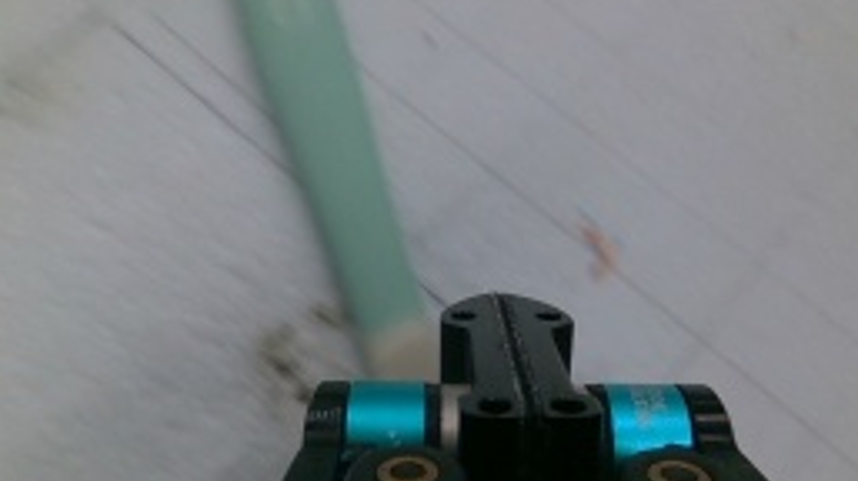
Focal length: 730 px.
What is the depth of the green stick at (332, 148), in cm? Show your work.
True size ≈ 1.6 cm
Edge pixels: (293, 161), (375, 135)
Size in the image = √((375 − 293)² + (161 − 135)²) = 86 px
Depth = focal length × true size ÷ size in the image = 730 × 1.6 ÷ 86 = 13.6 cm
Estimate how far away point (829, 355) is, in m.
0.12
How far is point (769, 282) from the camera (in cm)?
12.9
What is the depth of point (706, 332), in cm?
12.5
